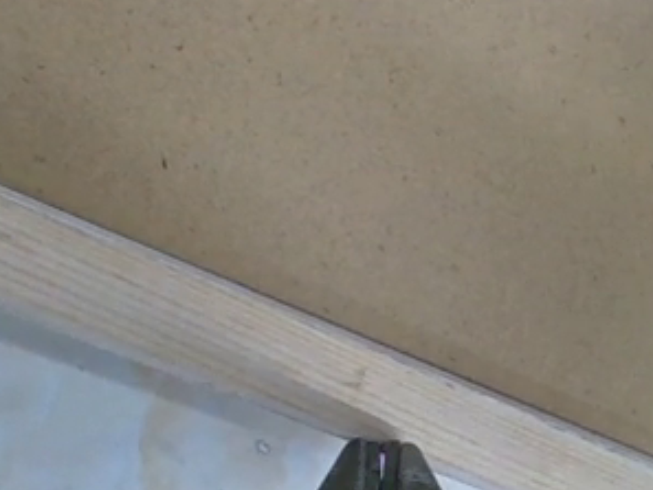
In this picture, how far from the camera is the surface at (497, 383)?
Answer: approx. 0.162 meters
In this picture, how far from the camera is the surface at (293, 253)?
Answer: approx. 0.150 meters
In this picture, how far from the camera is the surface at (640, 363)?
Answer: approx. 0.169 meters
